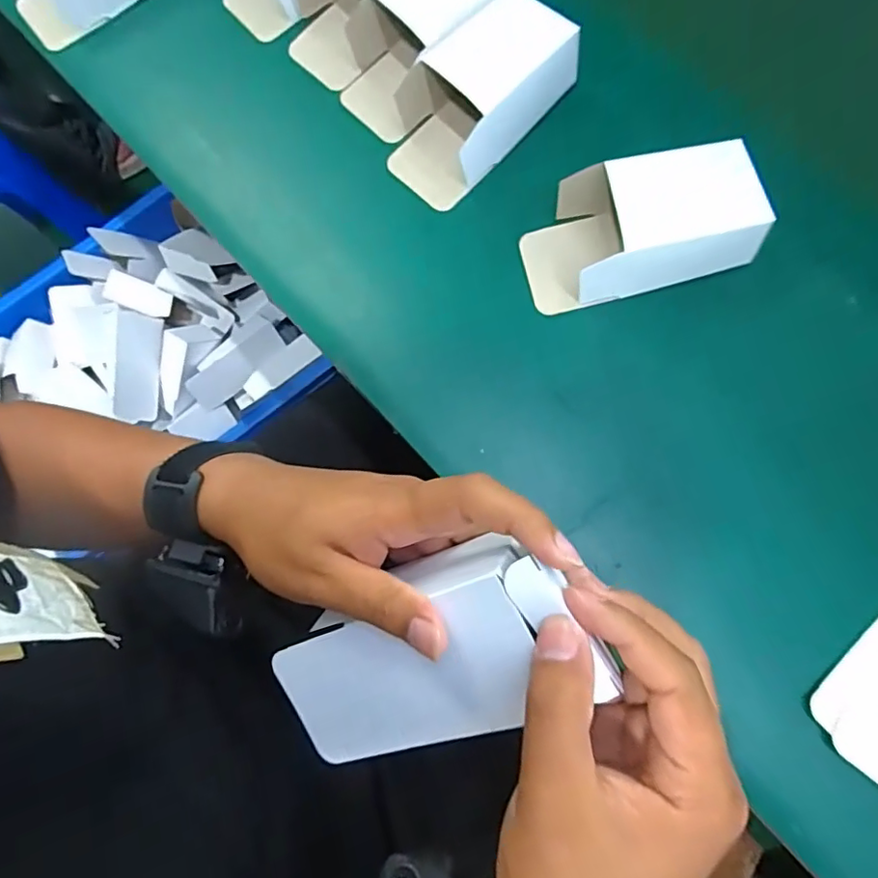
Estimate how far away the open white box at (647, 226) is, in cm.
35.9
